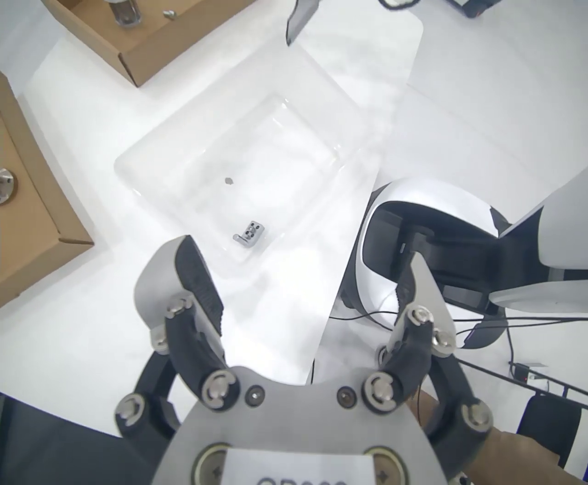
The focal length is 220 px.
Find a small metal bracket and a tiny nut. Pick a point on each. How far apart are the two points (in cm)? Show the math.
Small metal bracket: at (249, 233), depth ≈ 36.2 cm
Tiny nut: at (228, 180), depth ≈ 36.3 cm
Offset in the image plane ≈ 9.5 cm
Depth offset = 36.3 − 36.2 = 0.1 cm
Distance = √(offset in the image plane² + depth offset²) = √(9.5² + 0.1²) = 9.5 cm
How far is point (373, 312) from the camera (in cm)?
74.6
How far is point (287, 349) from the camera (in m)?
0.37
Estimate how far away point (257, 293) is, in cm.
36.1
